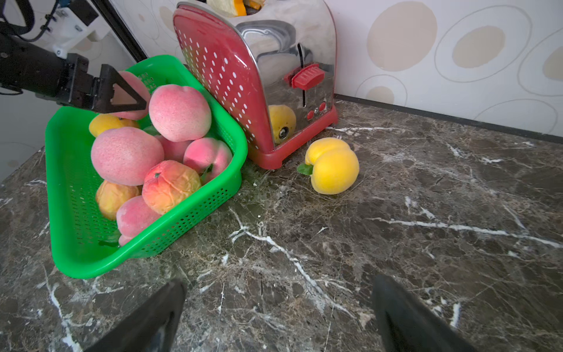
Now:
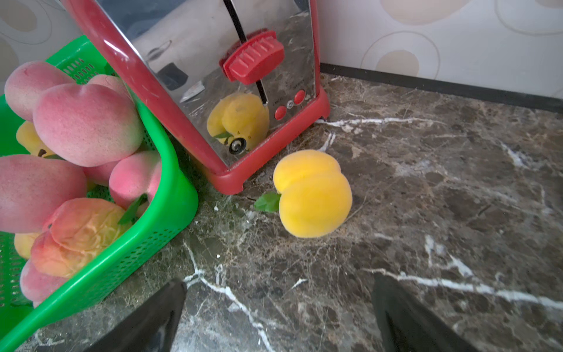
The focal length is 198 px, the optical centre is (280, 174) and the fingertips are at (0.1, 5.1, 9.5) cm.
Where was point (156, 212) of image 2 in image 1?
[233, 170]
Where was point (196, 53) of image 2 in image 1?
[278, 69]
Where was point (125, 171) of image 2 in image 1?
[202, 146]
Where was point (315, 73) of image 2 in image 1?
[331, 94]
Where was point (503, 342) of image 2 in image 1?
[454, 253]
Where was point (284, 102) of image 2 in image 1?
[313, 108]
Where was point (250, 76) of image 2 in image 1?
[307, 85]
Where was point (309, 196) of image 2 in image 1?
[335, 161]
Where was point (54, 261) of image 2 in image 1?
[165, 194]
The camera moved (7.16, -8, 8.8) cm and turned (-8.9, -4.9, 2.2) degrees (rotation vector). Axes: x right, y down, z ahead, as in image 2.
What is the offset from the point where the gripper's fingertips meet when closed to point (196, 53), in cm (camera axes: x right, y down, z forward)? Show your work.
Match in image 1: (278, 69)
Lens distortion: small
Corrected for the turn = (278, 69) rotated by (8.9, 4.9, -2.2) degrees = (291, 25)
Shift in x = 291 - 196 = 95 px
Pixels from centre = 291 - 280 = 11 px
Depth = (focal length × move right - pixels from centre × move ahead) / shift = (198 × 7.16 - 11 × 8.8) / 95 = (1417.68 - 96.8) / 95 = 1320.88 / 95 = 13.9 cm
Right of the camera ≈ -5.9 cm
Down from the camera ≈ -7.9 cm
From the fingertips = (right, down, depth) - fingertips = (-5.9, -7.9, 13.9) - (0.1, 5.1, 9.5) = (-6.0, -13.0, 4.4) cm
Would closing now pinch that exact spot? no
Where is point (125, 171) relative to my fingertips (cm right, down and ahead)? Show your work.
Match in image 1: (202, 146)
Lens distortion: small
Corrected for the turn = (202, 146) rotated by (8.9, 4.9, -2.2) degrees = (217, 118)
Shift in x = 217 - 125 = 92 px
Pixels from centre = 217 - 280 = -63 px
Depth = (focal length × move right - pixels from centre × move ahead) / shift = (198 × 7.16 - (-63) × 8.8) / 92 = (1417.68 - (-554.4)) / 92 = 1972.08 / 92 = 21.4 cm
Right of the camera = (x - centre x) × depth / focal length = (125 - 280) × 21.4 / 198 = -16.8 cm
Down from the camera = (y - centre y) × depth / focal length = (171 - 174) × 21.4 / 198 = -0.3 cm
From the fingertips = (right, down, depth) - fingertips = (-16.8, -0.3, 21.4) - (0.1, 5.1, 9.5) = (-16.9, -5.4, 11.9) cm
Would closing now pinch that exact spot? no
